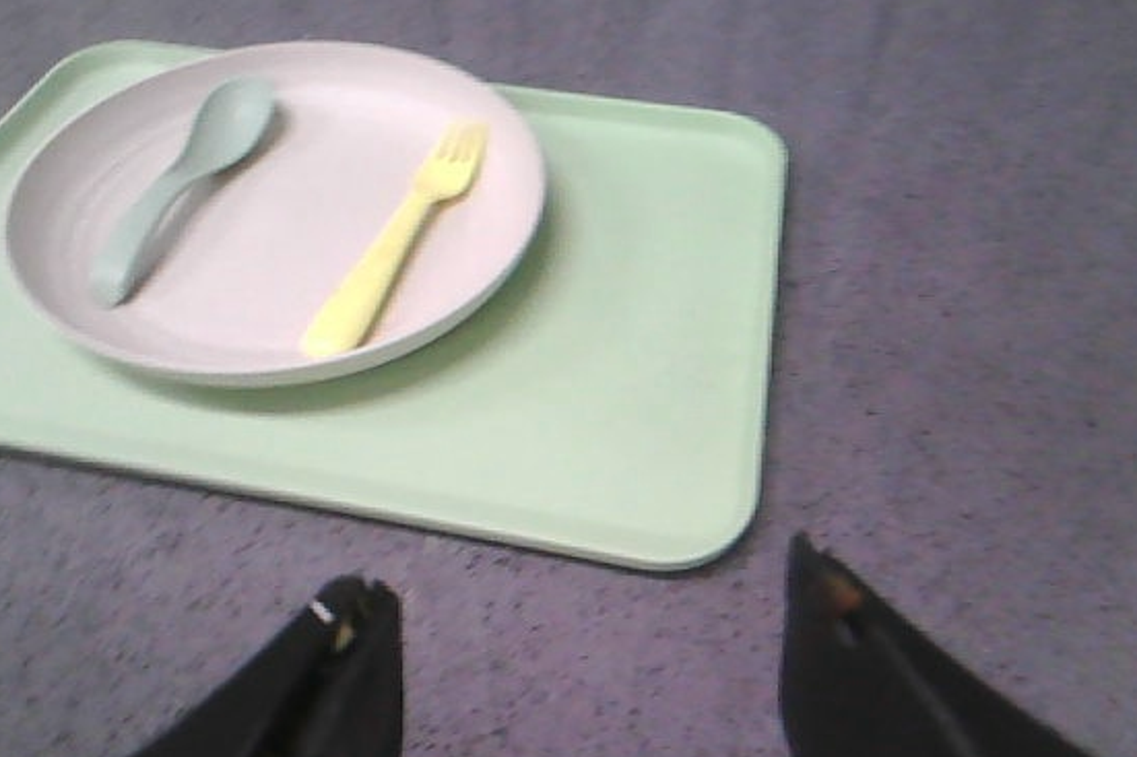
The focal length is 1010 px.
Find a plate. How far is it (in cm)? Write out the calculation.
Position in the image: (275, 232)
Edges: (9, 213), (539, 213)
Size in pixels = 539 − 9 = 530 px
Real size ≈ 21.9 cm
Depth = focal length × real size ÷ size in pixels = 1010 × 21.9 ÷ 530 = 41.7 cm
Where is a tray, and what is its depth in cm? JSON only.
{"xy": [582, 419], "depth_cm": 38.7}
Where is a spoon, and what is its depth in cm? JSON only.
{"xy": [234, 114], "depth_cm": 49.1}
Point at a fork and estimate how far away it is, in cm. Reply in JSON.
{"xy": [339, 326], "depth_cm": 40.0}
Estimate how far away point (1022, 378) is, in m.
0.403
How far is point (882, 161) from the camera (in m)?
0.496
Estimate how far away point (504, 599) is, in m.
0.339
